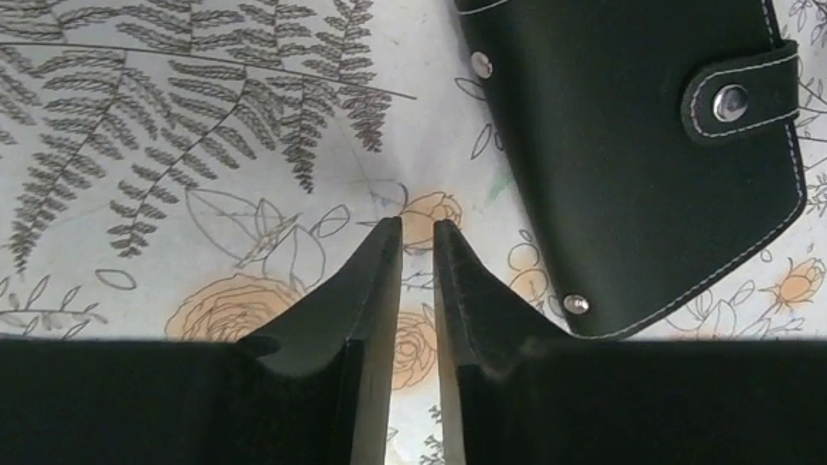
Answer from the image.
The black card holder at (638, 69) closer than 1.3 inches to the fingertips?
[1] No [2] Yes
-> 1
